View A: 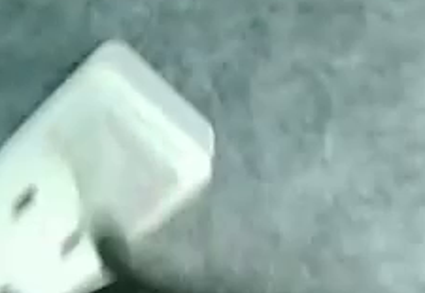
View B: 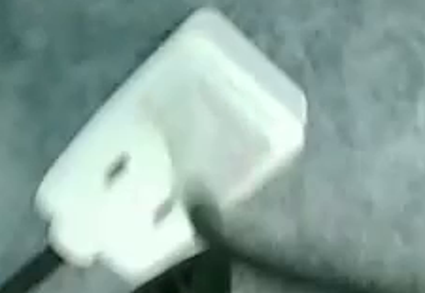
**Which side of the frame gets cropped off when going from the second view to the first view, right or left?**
left

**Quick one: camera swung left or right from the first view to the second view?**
left

